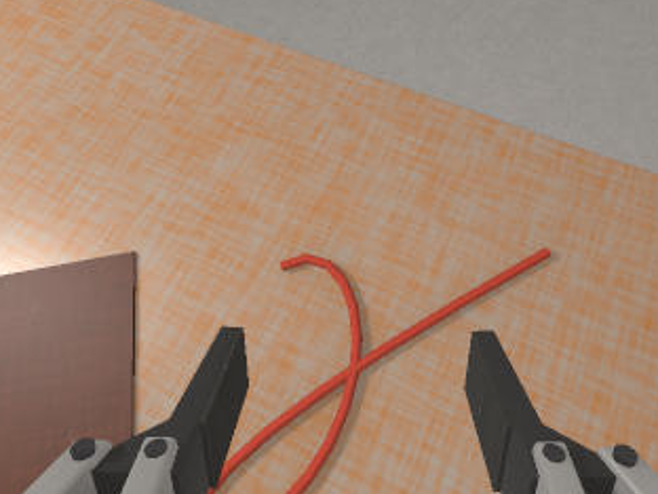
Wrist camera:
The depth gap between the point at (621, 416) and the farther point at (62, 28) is 12 cm.
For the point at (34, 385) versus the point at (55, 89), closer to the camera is the point at (34, 385).
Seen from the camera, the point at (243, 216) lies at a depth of 26 cm.
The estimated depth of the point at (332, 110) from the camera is 28 cm.
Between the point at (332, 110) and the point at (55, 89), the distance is 18 cm.
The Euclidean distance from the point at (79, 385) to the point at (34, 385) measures 2 cm.
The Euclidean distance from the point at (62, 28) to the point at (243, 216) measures 20 cm.
